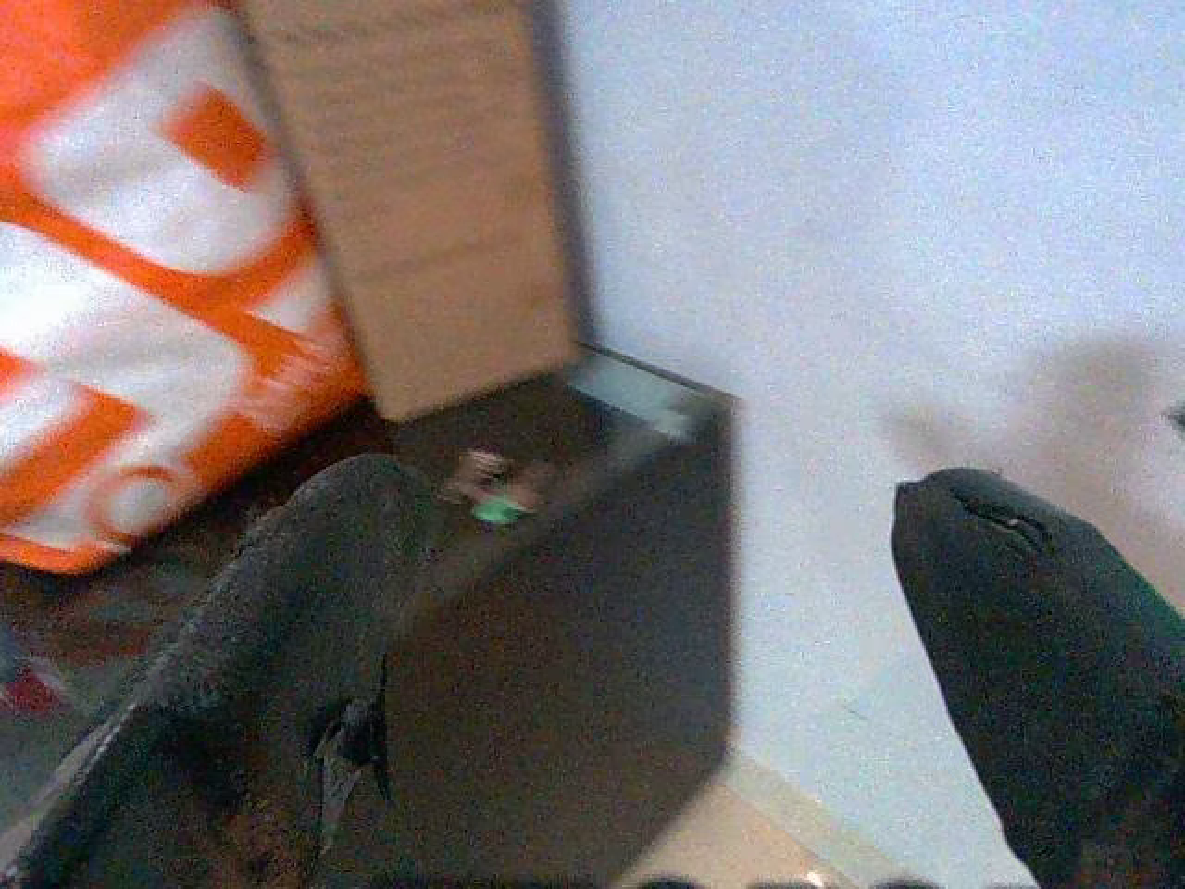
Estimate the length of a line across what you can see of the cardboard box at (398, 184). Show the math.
True span ≈ 17.2 cm
Edge pixels: (315, 212), (546, 137)
Span in the image = sqrt((546 - 315)^2 + (212 - 137)^2) = 243 px
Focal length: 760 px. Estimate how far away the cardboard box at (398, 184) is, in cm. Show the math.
Depth = focal length * true span / span in the image = 760 * 17.2 / 243 = 53.8 cm
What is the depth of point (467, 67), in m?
0.500
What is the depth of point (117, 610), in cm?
47.4
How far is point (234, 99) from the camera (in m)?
0.461
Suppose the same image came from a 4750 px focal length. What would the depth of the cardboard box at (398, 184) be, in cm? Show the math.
Depth = focal length * true span / span in the image = 4750 * 17.2 / 243 = 336.2 cm
